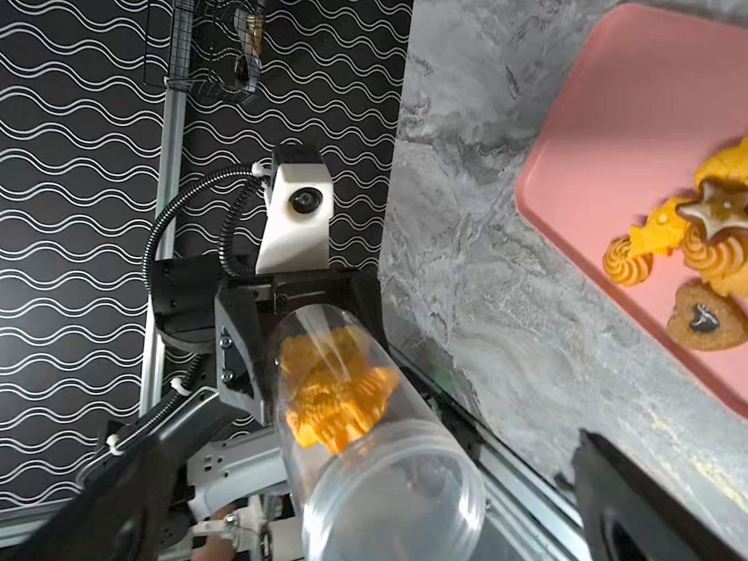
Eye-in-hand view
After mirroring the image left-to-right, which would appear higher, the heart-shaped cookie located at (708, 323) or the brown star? the brown star
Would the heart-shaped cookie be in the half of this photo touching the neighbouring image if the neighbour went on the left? no
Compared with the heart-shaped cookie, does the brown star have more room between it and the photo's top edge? no
